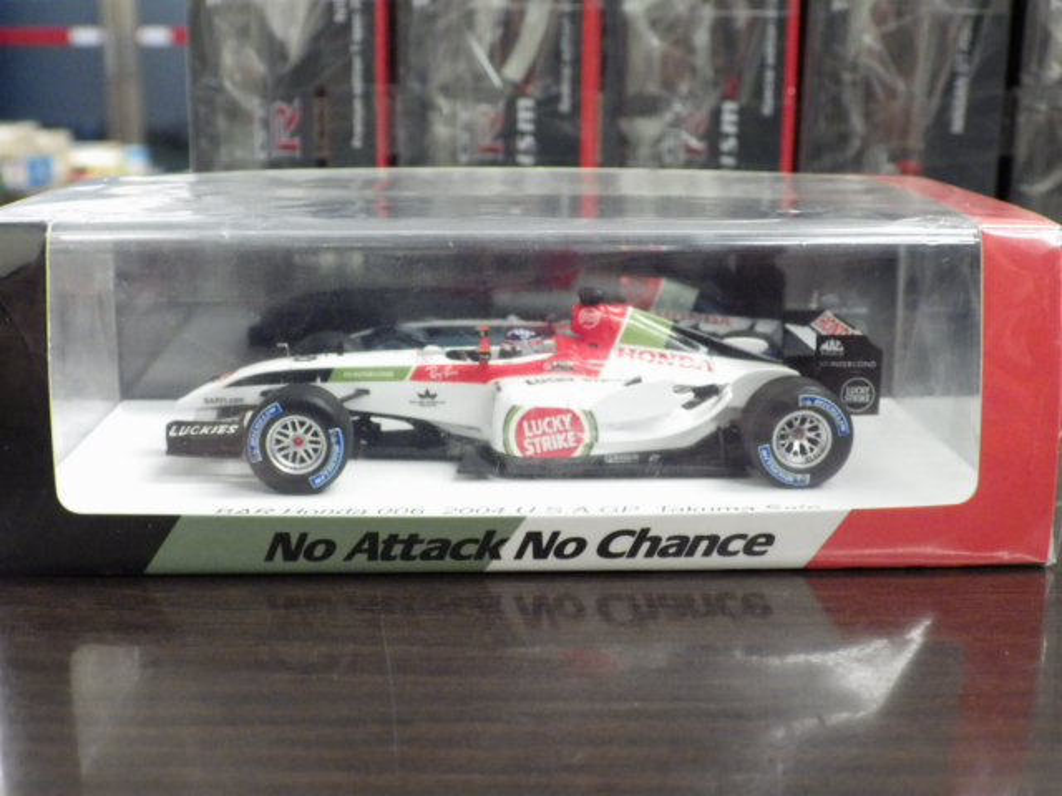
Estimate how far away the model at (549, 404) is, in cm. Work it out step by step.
Edge pixels: (168, 427), (851, 413)
Real size ≈ 10.4 cm
Size in the image = √((851 - 168)² + (427 - 413)²) = 683 px
Focal length ≈ 1530 px
Depth = focal length × real size / size in the image = 1530 × 10.4 / 683 = 23.3 cm
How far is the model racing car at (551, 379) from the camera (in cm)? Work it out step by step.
Edge pixels: (167, 426), (849, 413)
Real size ≈ 10.4 cm
Size in the image = √((849 - 167)² + (426 - 413)²) = 682 px
Depth = focal length × real size / size in the image = 1530 × 10.4 / 682 = 23.3 cm
